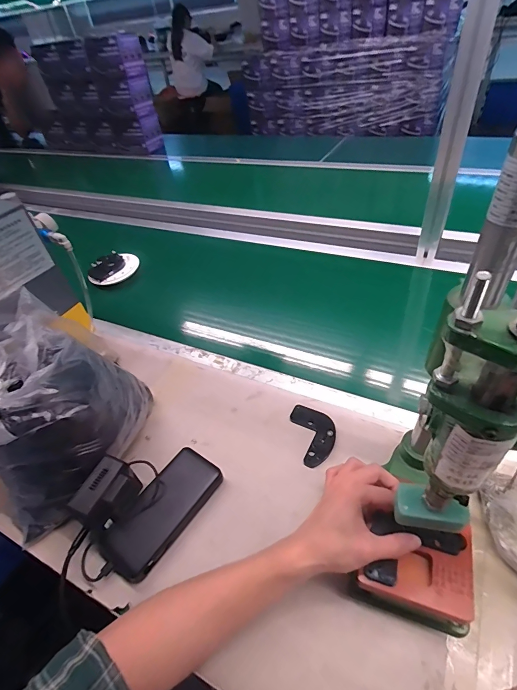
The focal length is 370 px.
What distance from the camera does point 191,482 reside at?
48.5cm

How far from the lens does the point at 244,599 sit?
35.3cm

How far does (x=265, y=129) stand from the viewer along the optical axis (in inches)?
81.65

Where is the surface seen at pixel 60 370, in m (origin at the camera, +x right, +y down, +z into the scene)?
(-0.227, 0.030, 0.420)

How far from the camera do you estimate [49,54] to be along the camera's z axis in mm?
1614

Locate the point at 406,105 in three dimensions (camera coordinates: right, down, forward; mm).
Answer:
(731, -1180, 1802)

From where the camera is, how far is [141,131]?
62.63 inches

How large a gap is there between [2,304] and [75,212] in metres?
0.954

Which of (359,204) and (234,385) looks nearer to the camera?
(234,385)

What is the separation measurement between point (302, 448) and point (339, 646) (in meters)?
0.220

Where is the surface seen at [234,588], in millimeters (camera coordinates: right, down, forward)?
(-24, 236, 354)

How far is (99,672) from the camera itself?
310 millimetres

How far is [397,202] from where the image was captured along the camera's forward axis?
1.986m

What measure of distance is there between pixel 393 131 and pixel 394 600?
84.43 inches

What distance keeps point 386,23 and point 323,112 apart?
50.0cm

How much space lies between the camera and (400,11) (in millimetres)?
1780

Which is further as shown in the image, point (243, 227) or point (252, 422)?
point (243, 227)

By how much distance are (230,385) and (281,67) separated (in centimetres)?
190.0

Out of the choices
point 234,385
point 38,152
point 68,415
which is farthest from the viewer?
point 38,152

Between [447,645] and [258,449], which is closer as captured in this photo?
[447,645]

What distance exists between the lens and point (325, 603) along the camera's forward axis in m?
0.379

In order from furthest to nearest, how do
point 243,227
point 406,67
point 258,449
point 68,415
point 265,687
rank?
point 406,67, point 243,227, point 258,449, point 68,415, point 265,687

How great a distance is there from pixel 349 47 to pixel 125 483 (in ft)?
6.952
